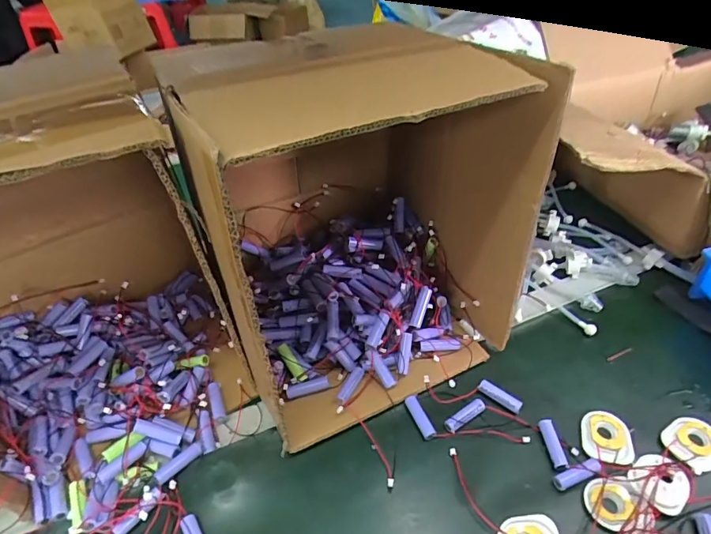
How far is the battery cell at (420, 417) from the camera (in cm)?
50.6
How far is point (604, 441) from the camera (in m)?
0.485
